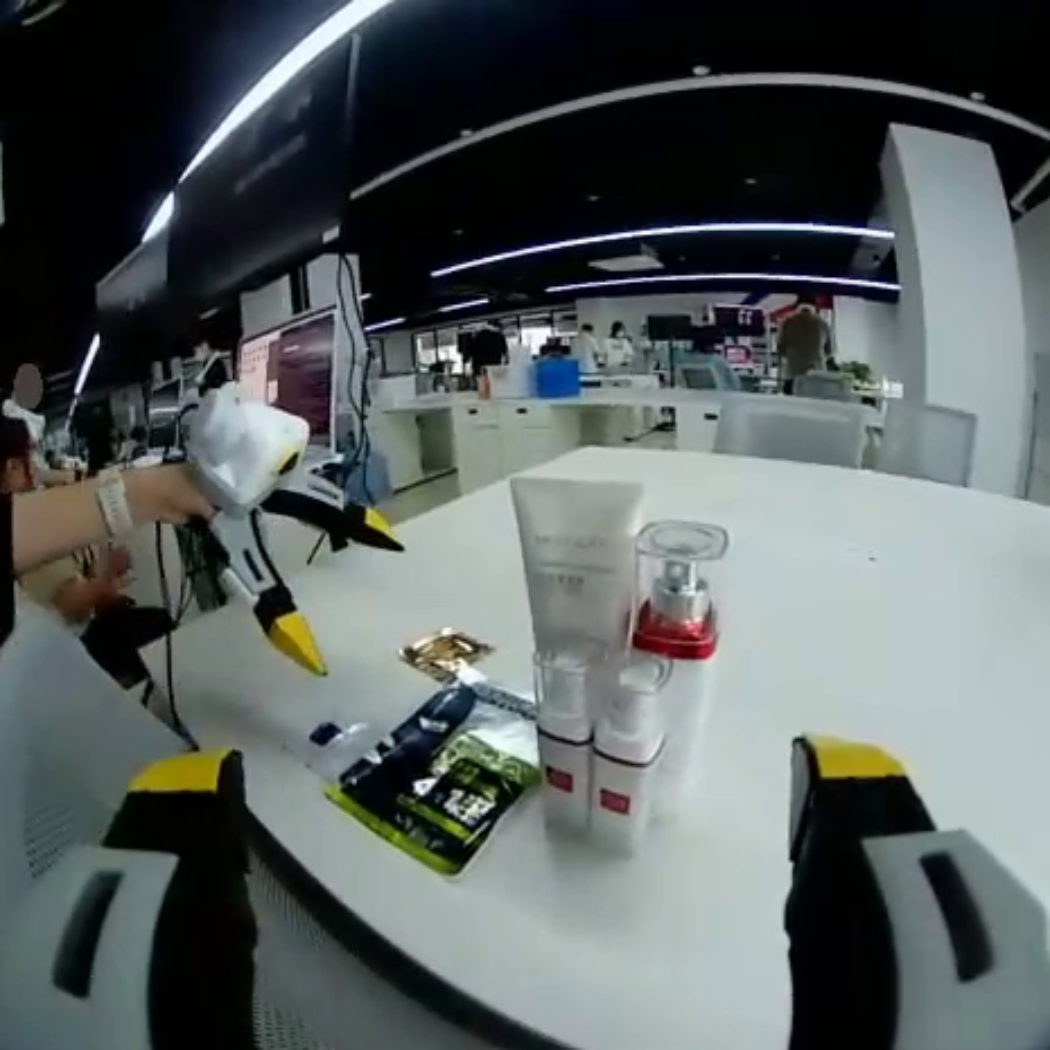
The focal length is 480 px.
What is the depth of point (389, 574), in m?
0.589
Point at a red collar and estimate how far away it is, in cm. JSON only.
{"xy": [674, 615], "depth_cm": 19.2}
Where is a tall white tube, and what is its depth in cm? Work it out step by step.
Position in the image: (579, 570)
Edges: (524, 567), (633, 573)
Apparent span = sqrt((633 - 524)**2 + (573 - 567)**2) = 109 px
Real span ~ 5.0 cm
Distance = focal length * real span / apparent span = 480 * 5.0 / 109 = 22.0 cm
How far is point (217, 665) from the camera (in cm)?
40.5
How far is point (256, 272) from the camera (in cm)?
53.4
